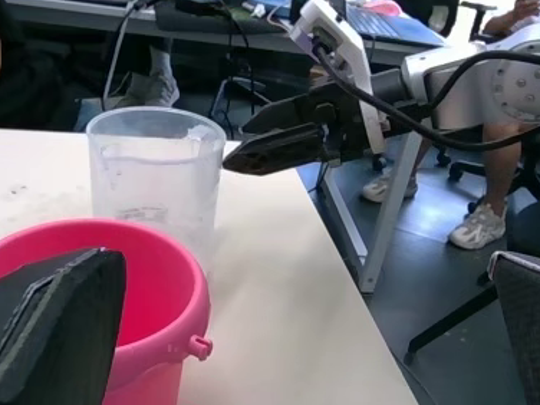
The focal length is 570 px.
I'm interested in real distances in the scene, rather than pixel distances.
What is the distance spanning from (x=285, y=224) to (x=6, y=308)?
16.42 inches

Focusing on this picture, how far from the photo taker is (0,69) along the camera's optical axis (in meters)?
0.925

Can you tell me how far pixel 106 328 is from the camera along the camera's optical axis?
88mm

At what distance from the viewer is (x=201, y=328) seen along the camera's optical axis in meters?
0.241

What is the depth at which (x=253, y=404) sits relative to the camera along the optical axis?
311mm

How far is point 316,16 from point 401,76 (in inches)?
3.03

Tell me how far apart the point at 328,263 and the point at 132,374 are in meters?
0.247

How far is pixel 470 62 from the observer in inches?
14.74

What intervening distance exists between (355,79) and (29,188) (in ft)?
0.976

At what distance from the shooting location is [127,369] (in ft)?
0.703

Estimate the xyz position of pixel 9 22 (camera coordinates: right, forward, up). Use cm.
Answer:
(-41.1, 91.9, 28.4)

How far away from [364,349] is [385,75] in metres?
0.196

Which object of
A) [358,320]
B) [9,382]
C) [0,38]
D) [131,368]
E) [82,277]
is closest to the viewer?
[9,382]

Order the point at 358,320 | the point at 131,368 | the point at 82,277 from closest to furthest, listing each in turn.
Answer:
the point at 82,277 → the point at 131,368 → the point at 358,320

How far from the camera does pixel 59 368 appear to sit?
0.066 metres

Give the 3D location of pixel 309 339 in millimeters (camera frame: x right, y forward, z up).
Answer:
(26, 366, -91)

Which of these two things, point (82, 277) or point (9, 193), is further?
point (9, 193)

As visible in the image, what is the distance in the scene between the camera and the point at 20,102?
36.83 inches

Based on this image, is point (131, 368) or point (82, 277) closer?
point (82, 277)

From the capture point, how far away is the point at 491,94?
0.390 meters

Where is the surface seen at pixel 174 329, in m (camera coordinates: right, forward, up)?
(-0.039, 0.229, -0.052)

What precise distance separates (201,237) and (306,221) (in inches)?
5.46
